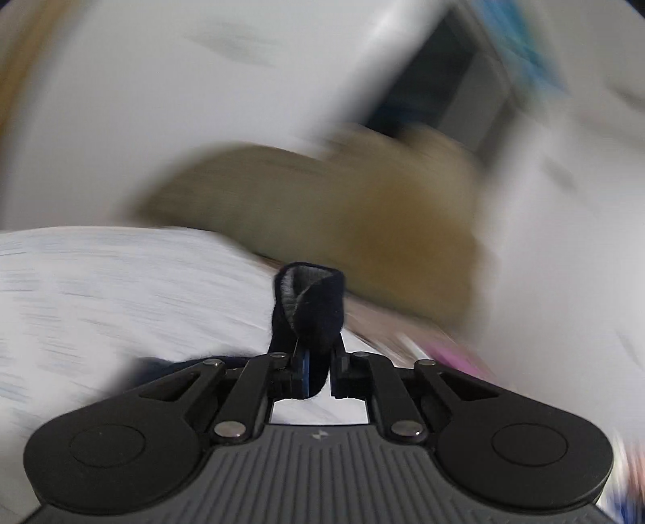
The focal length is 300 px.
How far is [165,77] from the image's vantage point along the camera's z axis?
1.867 ft

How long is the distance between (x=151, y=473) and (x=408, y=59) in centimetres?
122.8

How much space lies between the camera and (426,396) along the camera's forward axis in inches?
3.05

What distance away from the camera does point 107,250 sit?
0.341m

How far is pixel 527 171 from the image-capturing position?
156.5cm

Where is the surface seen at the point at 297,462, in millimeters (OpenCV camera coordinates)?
(-4, 38, 50)

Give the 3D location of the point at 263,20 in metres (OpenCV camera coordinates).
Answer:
(-0.152, -0.677, 0.606)

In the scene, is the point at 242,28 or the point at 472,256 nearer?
the point at 242,28

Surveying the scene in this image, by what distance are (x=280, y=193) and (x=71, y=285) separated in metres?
0.661

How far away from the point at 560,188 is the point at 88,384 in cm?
269.8

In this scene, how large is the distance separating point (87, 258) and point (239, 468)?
1.218 ft

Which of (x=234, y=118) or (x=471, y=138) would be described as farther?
(x=471, y=138)

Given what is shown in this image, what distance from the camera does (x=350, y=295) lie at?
1172 mm

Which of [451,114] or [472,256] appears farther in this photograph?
[472,256]

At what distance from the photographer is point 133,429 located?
52 mm

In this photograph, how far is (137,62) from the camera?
0.509 m

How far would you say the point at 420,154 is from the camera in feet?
3.341

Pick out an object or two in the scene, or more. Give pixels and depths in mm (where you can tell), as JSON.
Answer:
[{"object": "sleeve", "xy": [308, 310]}, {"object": "white quilt", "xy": [121, 290], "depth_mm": 301}, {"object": "olive headboard", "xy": [343, 210], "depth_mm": 968}]
